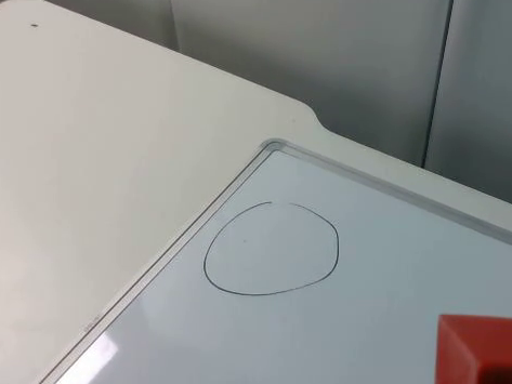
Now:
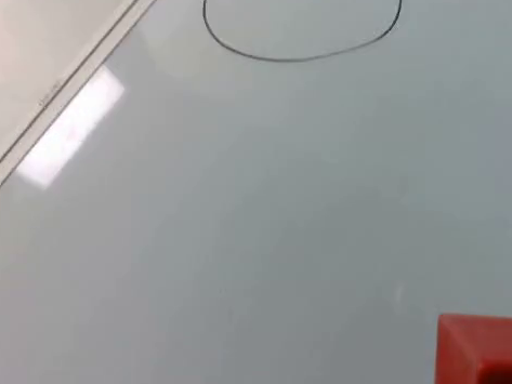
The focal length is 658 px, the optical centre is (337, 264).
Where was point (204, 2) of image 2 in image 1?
[204, 261]
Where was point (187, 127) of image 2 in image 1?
[187, 342]
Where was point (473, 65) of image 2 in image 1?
[386, 296]
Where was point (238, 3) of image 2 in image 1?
[225, 263]
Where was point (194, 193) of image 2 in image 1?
out of view
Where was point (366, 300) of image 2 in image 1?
out of view
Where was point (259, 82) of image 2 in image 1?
[238, 311]
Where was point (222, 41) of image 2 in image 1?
[213, 286]
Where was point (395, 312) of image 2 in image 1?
out of view
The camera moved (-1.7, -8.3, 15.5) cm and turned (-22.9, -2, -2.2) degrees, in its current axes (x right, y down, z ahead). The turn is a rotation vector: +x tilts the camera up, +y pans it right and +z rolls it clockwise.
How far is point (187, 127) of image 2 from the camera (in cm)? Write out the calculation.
Match in image 1: (187, 342)
Lens distortion: small
Without the rotation = (187, 342) rotated by (22.9, 2, 2.2) degrees = (209, 68)
Parallax in y = 68 - 127 = -59 px
Pixels from centre = 68 - 264 = -196 px
Depth = (focal length * move down - pixels from centre * move ahead) / parallax = (658 * (-8.3) - (-196) * 15.5) / (-59) = (-5461.4 - (-3038)) / (-59) = -2423.4 / (-59) = 41.1 cm
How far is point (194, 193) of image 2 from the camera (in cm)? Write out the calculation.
Match in image 1: out of view, so can't triangulate
Depth by eye: about 40.2 cm
